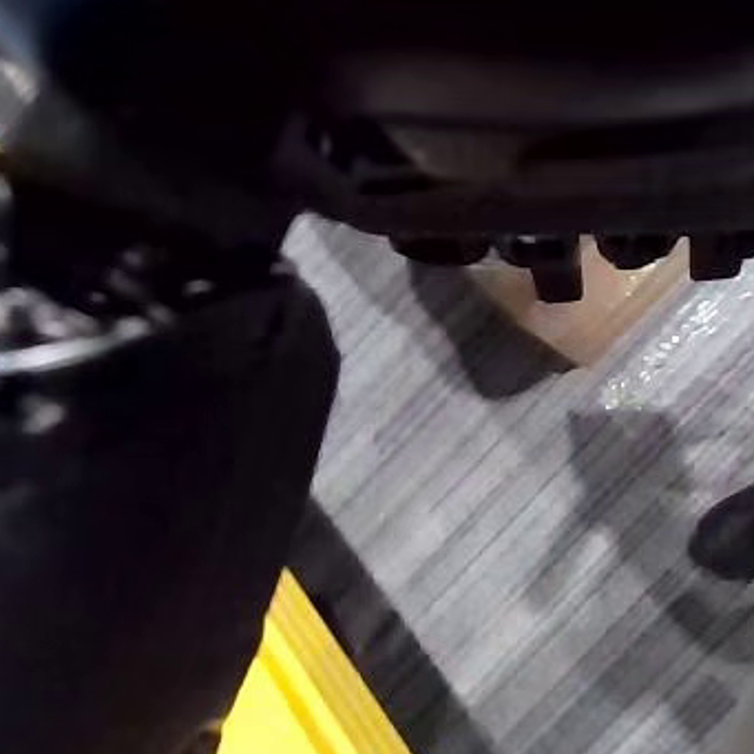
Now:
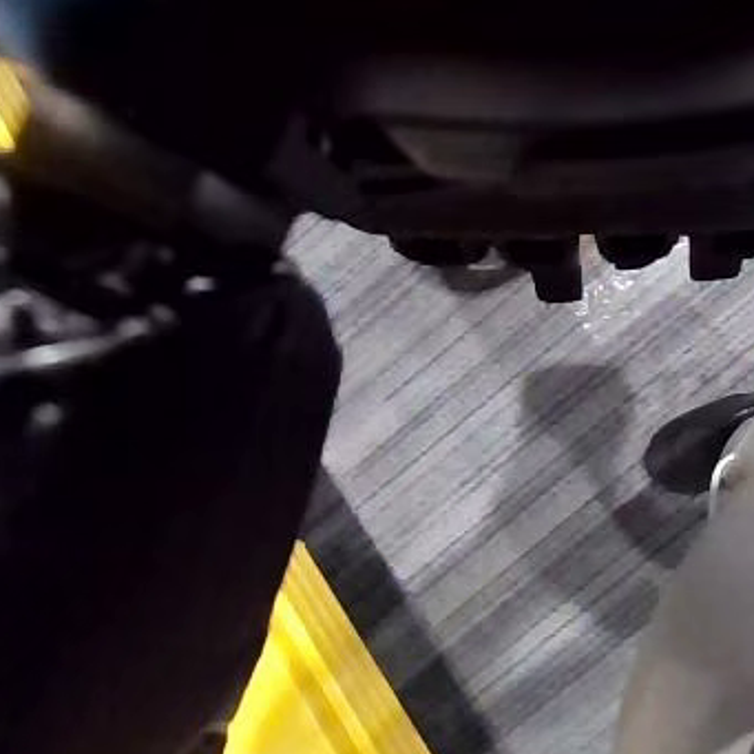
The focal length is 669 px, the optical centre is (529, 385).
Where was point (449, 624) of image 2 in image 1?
[513, 739]
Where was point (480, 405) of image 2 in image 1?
[523, 508]
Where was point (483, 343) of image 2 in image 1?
[519, 446]
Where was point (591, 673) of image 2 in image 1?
out of view
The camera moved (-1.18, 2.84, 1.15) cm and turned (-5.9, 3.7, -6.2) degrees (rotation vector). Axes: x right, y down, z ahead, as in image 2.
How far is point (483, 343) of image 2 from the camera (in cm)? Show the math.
In image 1: (519, 446)
Lens distortion: small
Corrected for the turn = (519, 446) rotated by (5.9, -3.7, 6.2) degrees = (473, 373)
Shift in y = 373 - 343 = 30 px
Pixels from centre = 373 - 385 = -12 px
Depth = (focal length * move down - pixels from centre * move ahead) / shift = (669 * 2.84 - (-12) * 1.15) / 30 = (1899.96 - (-13.8)) / 30 = 1913.76 / 30 = 63.8 cm
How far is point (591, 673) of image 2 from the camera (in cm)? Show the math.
In image 1: out of view, so can't triangulate
Estimated depth ≈ 61.5 cm
